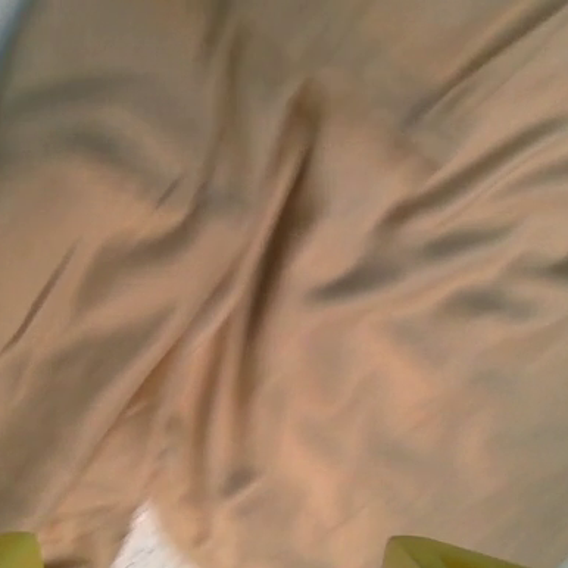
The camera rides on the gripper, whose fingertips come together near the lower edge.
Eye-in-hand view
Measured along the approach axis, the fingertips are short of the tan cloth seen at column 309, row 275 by 14.2 cm.
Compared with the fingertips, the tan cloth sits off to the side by 3.7 cm right.
